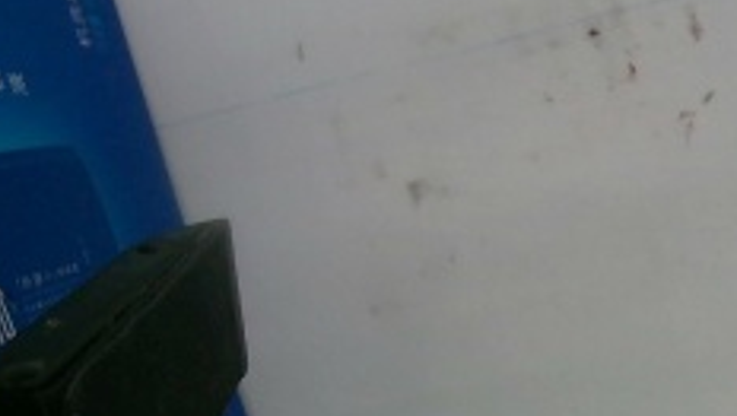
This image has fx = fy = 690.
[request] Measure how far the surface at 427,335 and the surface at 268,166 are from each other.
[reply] 7.7 centimetres
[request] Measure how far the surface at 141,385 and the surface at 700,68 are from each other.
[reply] 19.3 centimetres
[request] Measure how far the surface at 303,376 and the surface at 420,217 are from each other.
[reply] 6.9 centimetres
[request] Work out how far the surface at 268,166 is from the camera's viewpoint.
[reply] 23.6 centimetres
